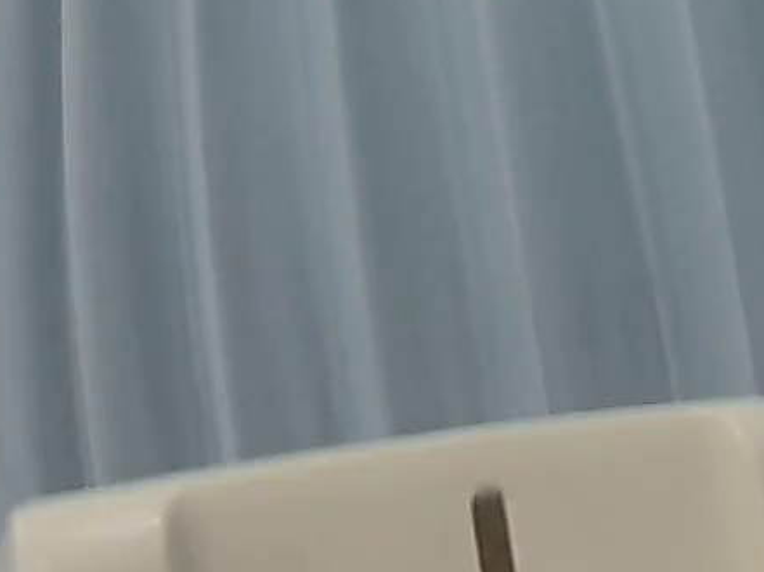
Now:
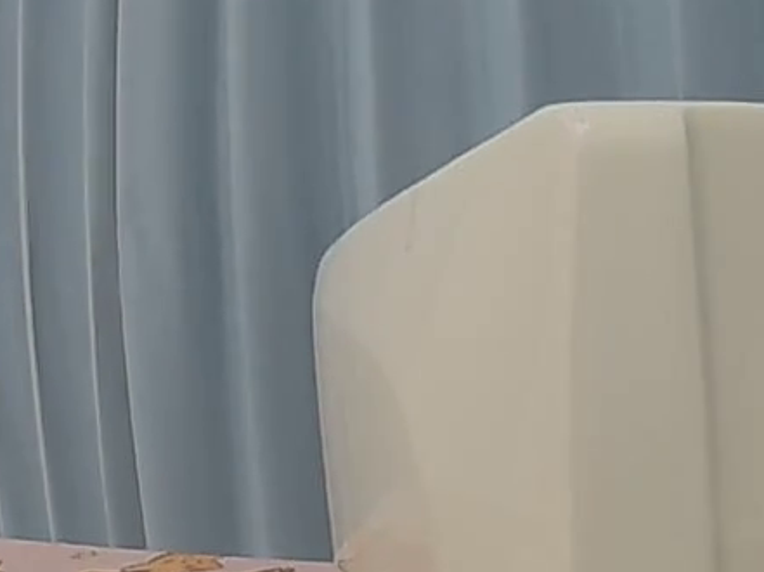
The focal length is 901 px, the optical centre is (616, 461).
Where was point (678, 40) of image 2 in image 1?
[511, 201]
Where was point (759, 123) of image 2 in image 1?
[287, 483]
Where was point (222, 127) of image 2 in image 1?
[70, 325]
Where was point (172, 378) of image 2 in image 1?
out of view
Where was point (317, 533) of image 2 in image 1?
out of view
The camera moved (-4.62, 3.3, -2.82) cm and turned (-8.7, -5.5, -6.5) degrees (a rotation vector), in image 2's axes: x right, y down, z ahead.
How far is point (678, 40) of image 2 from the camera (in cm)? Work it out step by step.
In image 1: (511, 201)
Lens distortion: too large to triangulate
Depth by eye: about 80.6 cm
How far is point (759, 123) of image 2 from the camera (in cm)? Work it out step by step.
In image 1: (287, 483)
Lens distortion: too large to triangulate
Depth by eye: about 12.4 cm
